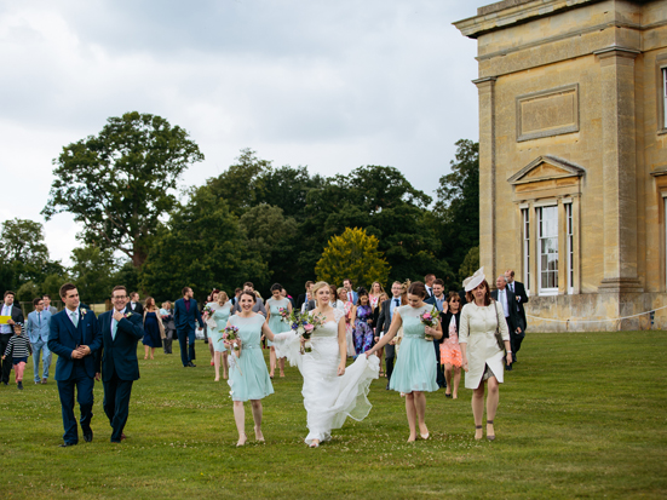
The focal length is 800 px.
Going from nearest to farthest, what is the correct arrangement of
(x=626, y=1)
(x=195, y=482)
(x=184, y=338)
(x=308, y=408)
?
(x=195, y=482) → (x=308, y=408) → (x=184, y=338) → (x=626, y=1)

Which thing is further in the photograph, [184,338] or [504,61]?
[504,61]

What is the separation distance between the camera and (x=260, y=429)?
11247 mm

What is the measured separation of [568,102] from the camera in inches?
1320

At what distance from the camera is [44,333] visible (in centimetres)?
2009

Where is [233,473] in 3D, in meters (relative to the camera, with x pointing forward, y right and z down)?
(8.63, -1.09, 2.42)

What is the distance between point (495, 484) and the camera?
771 cm

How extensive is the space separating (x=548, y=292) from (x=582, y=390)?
1963 centimetres

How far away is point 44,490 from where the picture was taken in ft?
26.2

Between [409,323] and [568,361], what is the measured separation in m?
10.8

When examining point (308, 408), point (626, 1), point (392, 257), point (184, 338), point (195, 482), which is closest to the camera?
point (195, 482)

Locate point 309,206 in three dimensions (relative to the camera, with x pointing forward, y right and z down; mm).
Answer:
(78155, -2369, -4252)

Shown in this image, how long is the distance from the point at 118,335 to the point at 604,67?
2670 cm

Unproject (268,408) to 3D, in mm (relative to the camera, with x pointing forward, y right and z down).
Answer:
(13964, -1142, 2769)

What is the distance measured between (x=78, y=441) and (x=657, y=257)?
26496 millimetres

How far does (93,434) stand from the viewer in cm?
1173

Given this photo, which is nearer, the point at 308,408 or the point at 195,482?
the point at 195,482

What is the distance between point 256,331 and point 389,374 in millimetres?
7709

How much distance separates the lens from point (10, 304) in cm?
1920

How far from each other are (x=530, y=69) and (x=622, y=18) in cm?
429

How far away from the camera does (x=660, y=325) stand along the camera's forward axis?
101ft

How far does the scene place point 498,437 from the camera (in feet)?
34.2
